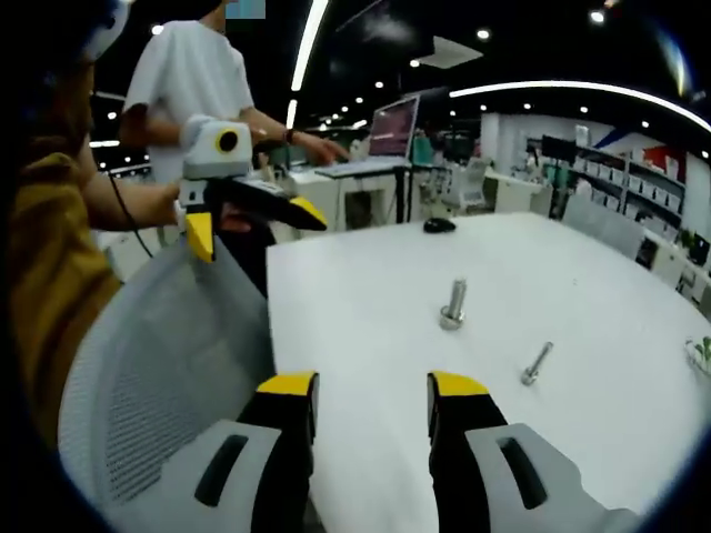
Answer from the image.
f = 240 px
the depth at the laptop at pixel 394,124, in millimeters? 758 millimeters
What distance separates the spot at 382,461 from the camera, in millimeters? 149 millimeters
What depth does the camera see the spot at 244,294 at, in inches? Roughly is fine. 13 inches
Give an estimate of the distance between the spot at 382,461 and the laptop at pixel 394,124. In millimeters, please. 939 millimeters
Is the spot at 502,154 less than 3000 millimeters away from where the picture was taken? no
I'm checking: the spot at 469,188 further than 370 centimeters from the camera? no
